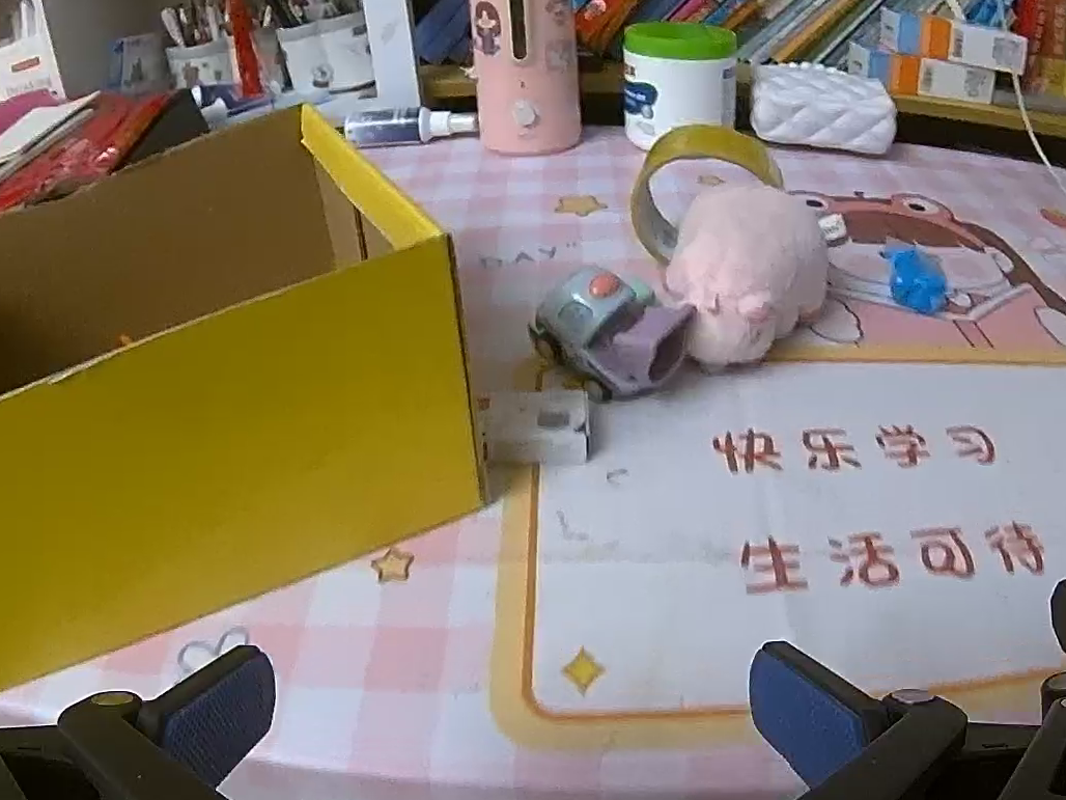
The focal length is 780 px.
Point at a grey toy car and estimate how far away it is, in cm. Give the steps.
Location: (608, 326)
Edge pixels: (560, 284), (672, 375)
Apparent size = sqrt((672 - 560)^2 + (375 - 284)^2) = 144 px
True size ≈ 6.3 cm
Distance from the camera = focal length * true size / apparent size = 780 * 6.3 / 144 = 34.1 cm
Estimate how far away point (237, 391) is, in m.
0.223
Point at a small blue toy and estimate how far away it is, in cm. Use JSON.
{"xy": [914, 276], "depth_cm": 38.8}
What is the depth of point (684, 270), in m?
0.334
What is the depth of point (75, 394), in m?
0.201
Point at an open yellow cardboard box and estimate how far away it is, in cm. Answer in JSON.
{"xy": [151, 435], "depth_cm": 22.1}
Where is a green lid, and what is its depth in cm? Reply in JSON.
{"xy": [679, 44], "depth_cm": 51.3}
